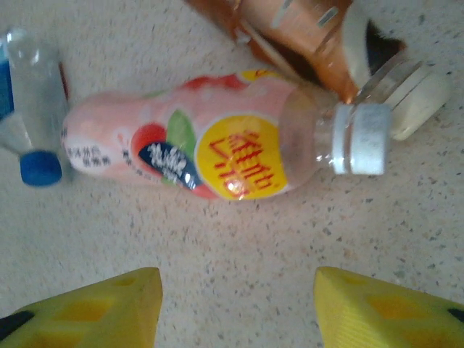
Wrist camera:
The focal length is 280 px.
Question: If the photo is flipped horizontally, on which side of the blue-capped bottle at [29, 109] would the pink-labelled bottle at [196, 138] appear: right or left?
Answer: left

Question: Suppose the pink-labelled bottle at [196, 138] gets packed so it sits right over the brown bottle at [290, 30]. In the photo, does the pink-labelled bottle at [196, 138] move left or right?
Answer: right

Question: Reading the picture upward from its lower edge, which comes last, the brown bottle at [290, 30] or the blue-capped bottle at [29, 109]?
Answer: the brown bottle

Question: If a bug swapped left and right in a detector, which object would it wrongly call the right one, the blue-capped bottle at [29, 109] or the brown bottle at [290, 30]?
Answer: the blue-capped bottle

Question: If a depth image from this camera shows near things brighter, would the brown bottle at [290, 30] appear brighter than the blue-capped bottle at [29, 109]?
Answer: yes

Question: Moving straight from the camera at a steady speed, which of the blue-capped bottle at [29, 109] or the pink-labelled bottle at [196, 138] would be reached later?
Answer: the blue-capped bottle

